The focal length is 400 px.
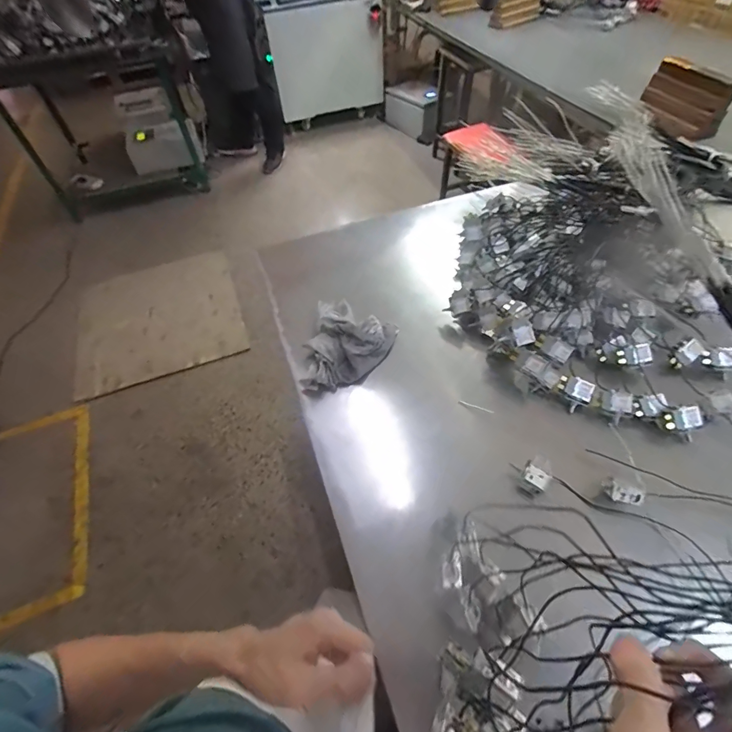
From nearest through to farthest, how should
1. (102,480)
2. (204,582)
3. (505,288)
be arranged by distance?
(505,288) < (204,582) < (102,480)

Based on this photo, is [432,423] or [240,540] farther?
[240,540]

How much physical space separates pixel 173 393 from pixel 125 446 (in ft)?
0.841

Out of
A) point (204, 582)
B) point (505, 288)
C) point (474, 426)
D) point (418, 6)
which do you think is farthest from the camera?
point (418, 6)

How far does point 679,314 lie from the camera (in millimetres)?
719

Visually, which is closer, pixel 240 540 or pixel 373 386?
pixel 373 386

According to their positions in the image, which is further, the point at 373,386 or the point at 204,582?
the point at 204,582

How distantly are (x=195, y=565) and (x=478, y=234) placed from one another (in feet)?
4.127

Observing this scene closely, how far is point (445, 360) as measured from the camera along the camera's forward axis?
729 millimetres

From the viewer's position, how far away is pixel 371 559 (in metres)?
0.524

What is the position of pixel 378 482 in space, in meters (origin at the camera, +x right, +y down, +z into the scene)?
(0.018, 0.174, 0.602)

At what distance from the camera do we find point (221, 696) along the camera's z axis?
1.419 feet

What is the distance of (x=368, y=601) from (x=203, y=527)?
1.005 meters

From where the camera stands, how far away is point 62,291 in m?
1.962

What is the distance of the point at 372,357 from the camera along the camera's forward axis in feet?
2.394

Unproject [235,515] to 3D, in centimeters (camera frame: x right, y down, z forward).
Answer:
(-43.4, 49.7, 133.1)

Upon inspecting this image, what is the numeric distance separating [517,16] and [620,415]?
2.192 meters

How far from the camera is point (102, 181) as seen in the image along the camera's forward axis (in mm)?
2159

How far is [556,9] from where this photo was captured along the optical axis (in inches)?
77.95

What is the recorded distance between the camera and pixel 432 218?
1126mm

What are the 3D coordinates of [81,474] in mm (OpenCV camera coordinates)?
(-998, 383, 1410)

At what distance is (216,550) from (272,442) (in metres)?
0.384

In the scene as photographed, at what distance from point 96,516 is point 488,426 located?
132.9 cm
